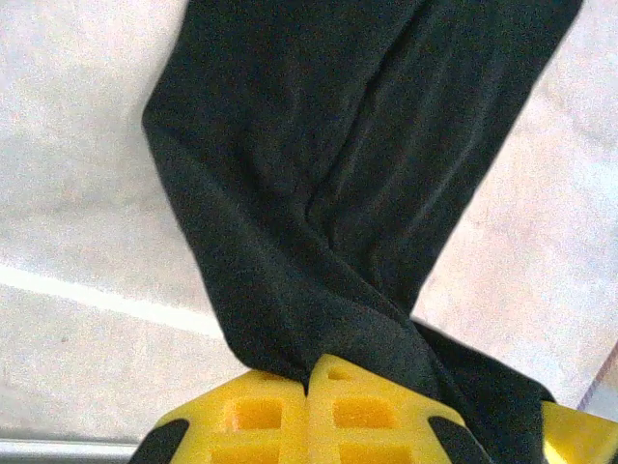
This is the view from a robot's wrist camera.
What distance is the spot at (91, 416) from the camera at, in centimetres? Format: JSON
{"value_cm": 21.1}
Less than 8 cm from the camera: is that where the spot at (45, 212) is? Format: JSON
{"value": false}
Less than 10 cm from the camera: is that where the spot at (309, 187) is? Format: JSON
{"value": false}
